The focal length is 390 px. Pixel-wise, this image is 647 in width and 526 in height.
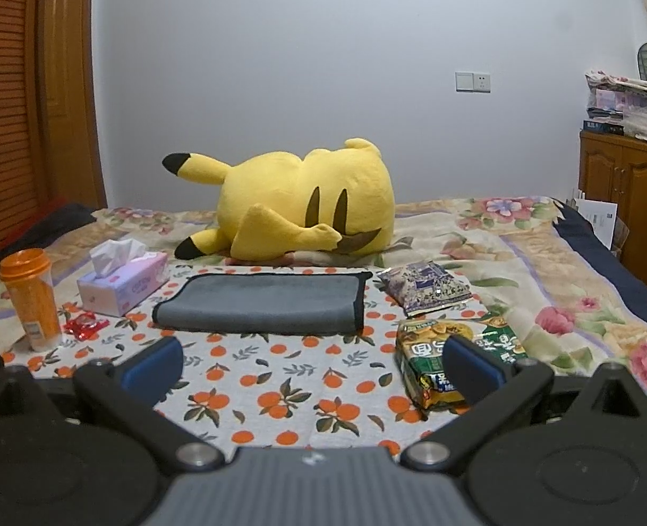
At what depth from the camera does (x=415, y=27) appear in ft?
5.057

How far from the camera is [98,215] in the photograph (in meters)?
1.060

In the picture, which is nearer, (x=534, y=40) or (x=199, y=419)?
(x=199, y=419)

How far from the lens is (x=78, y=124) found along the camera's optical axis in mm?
1664

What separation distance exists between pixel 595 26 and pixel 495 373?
2214mm

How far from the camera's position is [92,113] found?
176.0cm

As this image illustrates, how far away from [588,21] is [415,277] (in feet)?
6.196

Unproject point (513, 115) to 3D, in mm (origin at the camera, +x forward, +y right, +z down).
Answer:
(1620, 908, -691)

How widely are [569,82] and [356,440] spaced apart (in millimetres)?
1965

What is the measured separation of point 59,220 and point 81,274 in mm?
318

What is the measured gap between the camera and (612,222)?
134.5 centimetres

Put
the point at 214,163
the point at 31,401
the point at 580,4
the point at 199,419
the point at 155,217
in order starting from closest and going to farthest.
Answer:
the point at 31,401
the point at 199,419
the point at 214,163
the point at 155,217
the point at 580,4

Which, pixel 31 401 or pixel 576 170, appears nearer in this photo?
pixel 31 401

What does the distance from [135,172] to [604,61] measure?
2.572m

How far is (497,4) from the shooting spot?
4.717 feet

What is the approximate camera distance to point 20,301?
413 millimetres

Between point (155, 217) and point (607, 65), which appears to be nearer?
point (155, 217)

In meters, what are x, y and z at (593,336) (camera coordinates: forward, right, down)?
(0.476, 0.400, 0.113)

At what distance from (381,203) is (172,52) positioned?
157.3 centimetres

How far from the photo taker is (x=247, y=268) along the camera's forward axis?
0.734 metres

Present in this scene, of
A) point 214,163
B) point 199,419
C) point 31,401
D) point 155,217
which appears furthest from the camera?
point 155,217

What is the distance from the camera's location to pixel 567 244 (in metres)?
0.809

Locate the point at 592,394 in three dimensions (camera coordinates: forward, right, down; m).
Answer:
(0.067, 0.058, 0.029)
